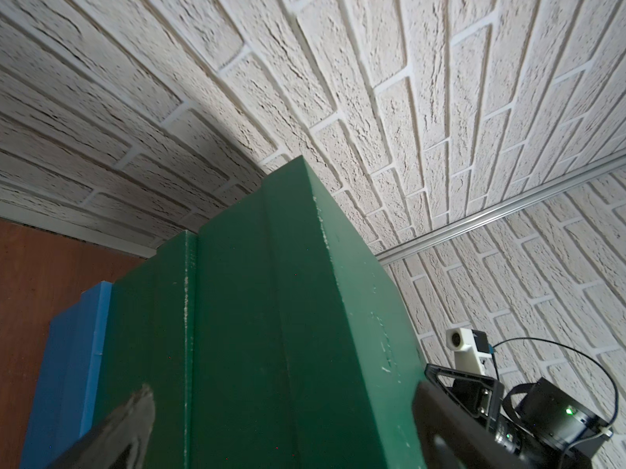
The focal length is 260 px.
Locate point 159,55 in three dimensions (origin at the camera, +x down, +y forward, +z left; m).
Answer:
(-0.157, 0.235, 0.145)

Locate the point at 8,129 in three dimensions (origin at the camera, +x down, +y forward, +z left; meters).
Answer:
(-0.101, 0.239, 0.312)

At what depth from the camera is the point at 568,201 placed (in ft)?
2.43

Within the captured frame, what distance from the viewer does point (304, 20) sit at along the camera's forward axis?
25.3cm

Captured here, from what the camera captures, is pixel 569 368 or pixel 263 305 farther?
pixel 569 368

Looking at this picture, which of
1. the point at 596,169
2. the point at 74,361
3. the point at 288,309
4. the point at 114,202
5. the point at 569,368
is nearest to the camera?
the point at 288,309

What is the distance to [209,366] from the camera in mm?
173

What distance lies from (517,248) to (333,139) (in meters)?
0.64

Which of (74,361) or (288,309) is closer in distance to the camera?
(288,309)

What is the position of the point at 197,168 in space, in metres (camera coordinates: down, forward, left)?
(-0.087, 0.361, 0.165)

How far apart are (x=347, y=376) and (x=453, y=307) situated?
2.429ft

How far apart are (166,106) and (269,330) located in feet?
0.84

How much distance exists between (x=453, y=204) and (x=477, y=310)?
0.914ft

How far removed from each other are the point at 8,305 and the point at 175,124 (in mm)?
269

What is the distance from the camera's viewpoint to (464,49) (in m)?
0.34

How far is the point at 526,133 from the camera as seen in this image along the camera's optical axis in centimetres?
53.1

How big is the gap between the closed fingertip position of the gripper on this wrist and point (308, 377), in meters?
0.06

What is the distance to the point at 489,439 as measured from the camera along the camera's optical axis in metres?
0.07

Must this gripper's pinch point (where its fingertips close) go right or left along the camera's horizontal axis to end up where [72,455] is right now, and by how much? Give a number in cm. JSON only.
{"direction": "left", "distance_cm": 4.8}

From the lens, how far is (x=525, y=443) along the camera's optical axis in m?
0.37

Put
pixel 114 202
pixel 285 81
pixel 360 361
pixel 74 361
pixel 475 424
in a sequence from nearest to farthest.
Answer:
1. pixel 475 424
2. pixel 360 361
3. pixel 74 361
4. pixel 285 81
5. pixel 114 202

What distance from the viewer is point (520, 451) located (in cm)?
37.1

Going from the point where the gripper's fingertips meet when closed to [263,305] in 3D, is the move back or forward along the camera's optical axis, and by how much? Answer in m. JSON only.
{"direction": "forward", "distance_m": 0.080}

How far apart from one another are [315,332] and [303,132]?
280 mm

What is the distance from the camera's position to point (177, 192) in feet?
1.27

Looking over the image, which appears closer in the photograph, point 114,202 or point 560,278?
point 114,202

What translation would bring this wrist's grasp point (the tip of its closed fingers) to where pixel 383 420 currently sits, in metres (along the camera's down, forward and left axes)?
(0.034, 0.039, -0.044)
